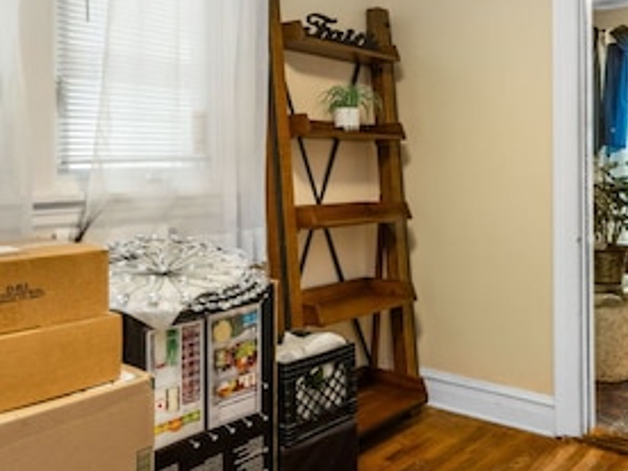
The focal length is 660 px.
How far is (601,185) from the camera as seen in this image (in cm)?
417

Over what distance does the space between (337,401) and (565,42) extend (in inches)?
68.1

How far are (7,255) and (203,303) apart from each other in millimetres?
563

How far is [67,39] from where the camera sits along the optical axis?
2.28m

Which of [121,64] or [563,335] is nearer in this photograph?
[121,64]

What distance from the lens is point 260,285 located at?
216cm

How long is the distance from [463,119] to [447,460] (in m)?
1.53

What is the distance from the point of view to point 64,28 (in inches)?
89.3

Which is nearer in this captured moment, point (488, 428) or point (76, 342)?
point (76, 342)

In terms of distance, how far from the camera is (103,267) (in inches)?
67.1

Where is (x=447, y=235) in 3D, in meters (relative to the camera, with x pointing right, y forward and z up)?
(0.67, 3.17, 0.00)

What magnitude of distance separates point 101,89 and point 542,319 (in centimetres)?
197

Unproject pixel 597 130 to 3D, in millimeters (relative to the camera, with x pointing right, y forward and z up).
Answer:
(2208, 4786, 814)

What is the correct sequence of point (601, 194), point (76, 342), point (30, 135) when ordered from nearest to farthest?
point (76, 342)
point (30, 135)
point (601, 194)

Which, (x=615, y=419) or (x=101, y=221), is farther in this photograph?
(x=615, y=419)

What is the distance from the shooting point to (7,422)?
153 cm

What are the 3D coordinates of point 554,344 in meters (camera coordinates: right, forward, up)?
(1.06, 2.78, -0.48)

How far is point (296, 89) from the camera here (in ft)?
9.72

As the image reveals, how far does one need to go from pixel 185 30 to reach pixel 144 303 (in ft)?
3.39

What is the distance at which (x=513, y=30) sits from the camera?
282cm

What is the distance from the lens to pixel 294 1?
2888 mm

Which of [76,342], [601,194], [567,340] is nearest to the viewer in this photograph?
[76,342]

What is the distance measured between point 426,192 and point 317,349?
1209 mm
